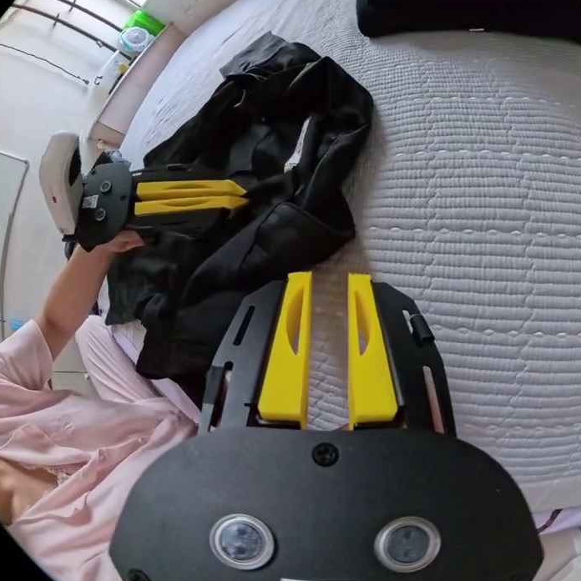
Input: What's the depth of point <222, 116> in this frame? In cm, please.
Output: approx. 28.7 cm
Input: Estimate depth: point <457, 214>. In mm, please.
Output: approx. 133 mm
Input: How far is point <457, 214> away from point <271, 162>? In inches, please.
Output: approx. 7.8 in
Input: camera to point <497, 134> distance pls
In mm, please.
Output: approx. 112 mm
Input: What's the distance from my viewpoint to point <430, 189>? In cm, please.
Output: approx. 14.6 cm
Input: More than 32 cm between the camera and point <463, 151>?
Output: no
